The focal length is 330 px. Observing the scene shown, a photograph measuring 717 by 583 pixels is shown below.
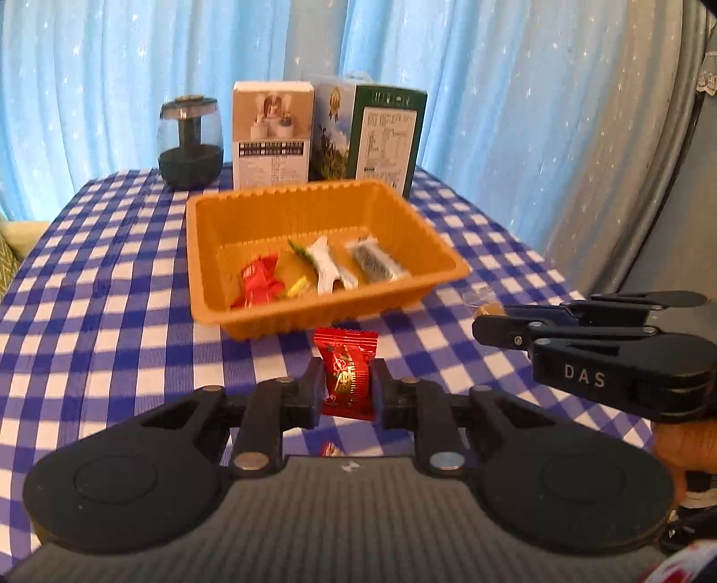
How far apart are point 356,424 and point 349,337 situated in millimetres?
132

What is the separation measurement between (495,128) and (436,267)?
675 millimetres

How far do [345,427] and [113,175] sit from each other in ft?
2.367

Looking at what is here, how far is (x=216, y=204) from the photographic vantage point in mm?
385

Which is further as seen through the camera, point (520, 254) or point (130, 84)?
point (130, 84)

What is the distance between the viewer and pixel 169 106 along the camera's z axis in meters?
0.461

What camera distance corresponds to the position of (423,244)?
1.289ft

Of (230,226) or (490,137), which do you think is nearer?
(230,226)

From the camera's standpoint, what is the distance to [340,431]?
9.91 inches

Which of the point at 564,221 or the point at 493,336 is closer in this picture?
the point at 493,336

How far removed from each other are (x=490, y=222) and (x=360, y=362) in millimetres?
509

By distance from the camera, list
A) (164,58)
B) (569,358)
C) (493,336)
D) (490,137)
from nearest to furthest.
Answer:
(569,358) < (493,336) < (164,58) < (490,137)

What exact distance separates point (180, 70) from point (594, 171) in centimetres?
133.5

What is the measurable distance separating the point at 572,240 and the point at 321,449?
4.158ft

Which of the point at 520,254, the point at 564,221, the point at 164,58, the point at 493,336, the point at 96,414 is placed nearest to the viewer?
the point at 493,336

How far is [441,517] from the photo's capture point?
45mm

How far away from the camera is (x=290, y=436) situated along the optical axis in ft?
0.797

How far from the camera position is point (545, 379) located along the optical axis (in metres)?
0.126

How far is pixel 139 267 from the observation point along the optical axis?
1.194 feet

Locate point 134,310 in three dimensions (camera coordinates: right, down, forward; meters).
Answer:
(-0.237, 0.029, 0.313)

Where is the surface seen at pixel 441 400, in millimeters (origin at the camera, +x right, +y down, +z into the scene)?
(25, 32, 87)

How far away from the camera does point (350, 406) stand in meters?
0.145

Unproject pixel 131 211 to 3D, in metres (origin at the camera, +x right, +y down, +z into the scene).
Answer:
(-0.365, -0.121, 0.466)
